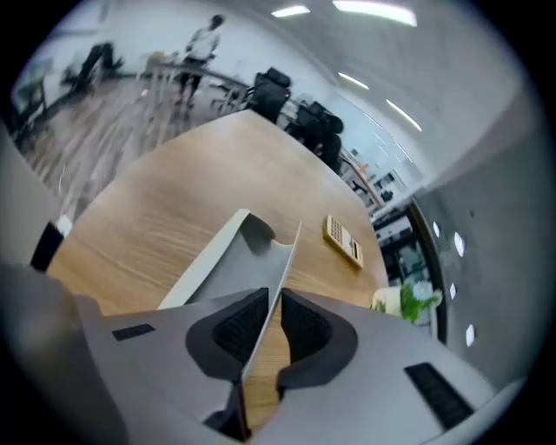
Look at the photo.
Question: From where the camera stands, is the surface at [236, 146] or the surface at [314, 193] closer? Format: JSON
Answer: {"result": "surface at [236, 146]"}

Question: What's the depth to the surface at [325, 215] in millimetres? Format: JSON
Answer: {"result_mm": 329}

Question: If you measured straight from the surface at [342, 295] to the surface at [236, 146] with a ruler, what would you get in millimetres? Format: JSON
Answer: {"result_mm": 384}

Question: Along the viewing direction, how far away is the surface at [270, 185] in millimetres? Format: JSON
Answer: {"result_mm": 256}

Question: For this image, determine the depth of the surface at [347, 288]. (in millimetres) Format: JSON
Answer: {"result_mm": 241}

Question: distance camera the surface at [342, 295]
(in millimetres) Format: JSON
Answer: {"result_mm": 223}

Question: What is the distance between the camera and the surface at [260, 207] in millimetres? Format: JSON
Answer: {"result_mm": 210}

